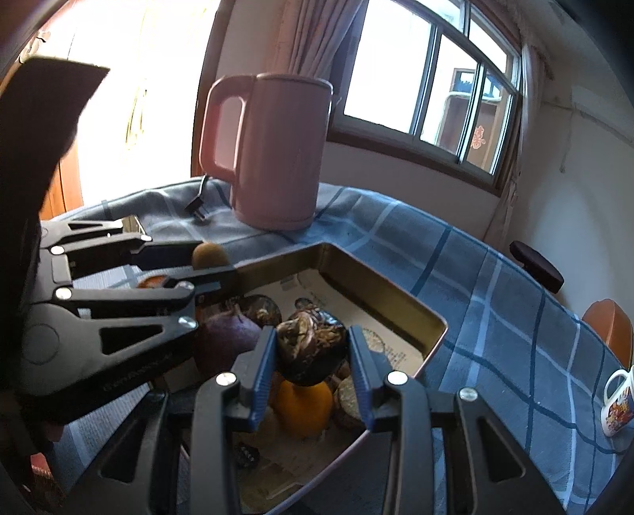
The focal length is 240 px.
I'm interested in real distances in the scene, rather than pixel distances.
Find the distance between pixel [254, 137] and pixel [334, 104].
Somewhere around 87.1 centimeters.
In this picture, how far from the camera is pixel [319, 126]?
29.7 centimeters from the camera.
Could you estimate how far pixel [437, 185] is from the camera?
The camera is 138.9 centimeters from pixel [437, 185].
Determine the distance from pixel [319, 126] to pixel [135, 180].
The distance is about 117.8 centimeters.
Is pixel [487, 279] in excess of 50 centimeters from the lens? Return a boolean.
false
